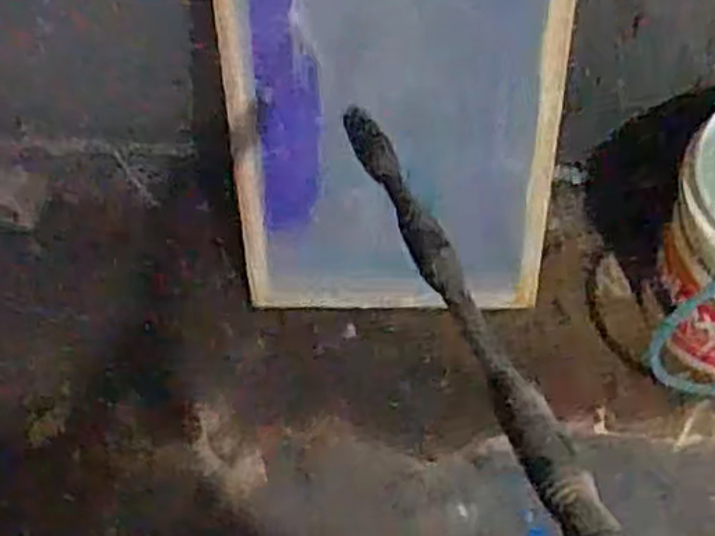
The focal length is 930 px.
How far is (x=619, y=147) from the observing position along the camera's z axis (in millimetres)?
1470

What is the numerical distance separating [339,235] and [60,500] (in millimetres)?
587

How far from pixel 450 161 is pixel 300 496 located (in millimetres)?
553

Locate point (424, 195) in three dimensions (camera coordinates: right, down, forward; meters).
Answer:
(0.097, -0.105, 1.359)

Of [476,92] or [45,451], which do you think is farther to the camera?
[45,451]

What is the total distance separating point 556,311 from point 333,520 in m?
0.509

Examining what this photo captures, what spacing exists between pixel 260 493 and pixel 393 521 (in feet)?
0.678

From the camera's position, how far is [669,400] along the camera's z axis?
4.713ft

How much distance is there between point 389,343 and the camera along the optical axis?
1507 millimetres

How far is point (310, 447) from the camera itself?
4.811 ft

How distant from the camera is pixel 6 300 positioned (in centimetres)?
142.4

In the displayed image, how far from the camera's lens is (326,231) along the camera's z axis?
141.0 cm

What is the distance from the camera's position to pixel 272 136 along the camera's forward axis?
1.339 m

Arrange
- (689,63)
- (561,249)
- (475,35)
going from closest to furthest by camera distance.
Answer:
(475,35) → (689,63) → (561,249)

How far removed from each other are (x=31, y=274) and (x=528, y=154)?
770mm

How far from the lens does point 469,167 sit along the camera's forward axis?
4.372 feet

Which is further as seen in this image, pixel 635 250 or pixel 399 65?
pixel 635 250

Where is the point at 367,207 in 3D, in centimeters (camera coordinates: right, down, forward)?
(1.5, -8.9, 139.6)

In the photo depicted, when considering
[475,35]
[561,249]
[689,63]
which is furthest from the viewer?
[561,249]

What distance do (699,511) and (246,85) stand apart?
0.887 meters

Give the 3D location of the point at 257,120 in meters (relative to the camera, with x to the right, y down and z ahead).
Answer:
(-0.140, -0.207, 1.330)

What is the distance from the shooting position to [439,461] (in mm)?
1443

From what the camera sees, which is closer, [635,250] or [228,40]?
[228,40]
